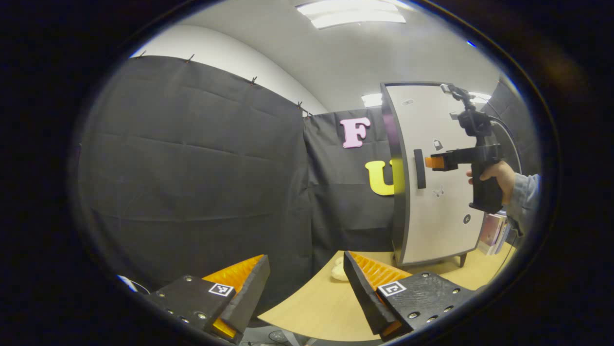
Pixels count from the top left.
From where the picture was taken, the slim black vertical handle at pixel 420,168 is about 16.8 in away.
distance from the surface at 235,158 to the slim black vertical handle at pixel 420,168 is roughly 33.3 in
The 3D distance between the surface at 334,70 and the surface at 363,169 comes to 82.6 in.
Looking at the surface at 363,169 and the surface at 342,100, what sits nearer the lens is the surface at 363,169.
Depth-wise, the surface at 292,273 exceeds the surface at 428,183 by 18.2 in.
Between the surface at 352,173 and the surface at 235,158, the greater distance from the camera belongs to the surface at 352,173.
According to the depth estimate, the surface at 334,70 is 80.6 in from the camera.
